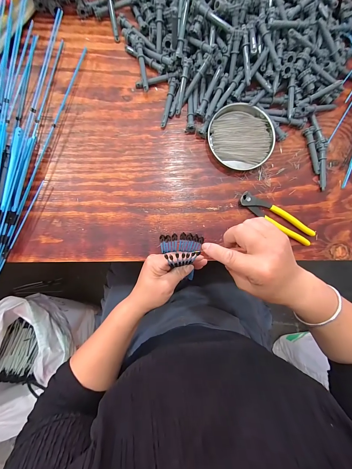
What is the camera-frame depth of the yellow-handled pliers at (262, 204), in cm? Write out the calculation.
Opposite edges: (243, 193), (313, 237)
True size parallel to the image plane ≈ 16.9 cm
Size in the image = √((313 − 243)² + (237 − 193)²) = 83 px
Focal length ≈ 210 px
Distance = focal length × true size / size in the image = 210 × 16.9 / 83 = 42.8 cm
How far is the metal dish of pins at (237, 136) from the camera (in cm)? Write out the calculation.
Opposite edges: (207, 136), (275, 136)
True size parallel to the image plane ≈ 13.8 cm
Size in the image = 275 − 207 = 68 px
Distance = focal length × true size / size in the image = 210 × 13.8 / 68 = 42.6 cm
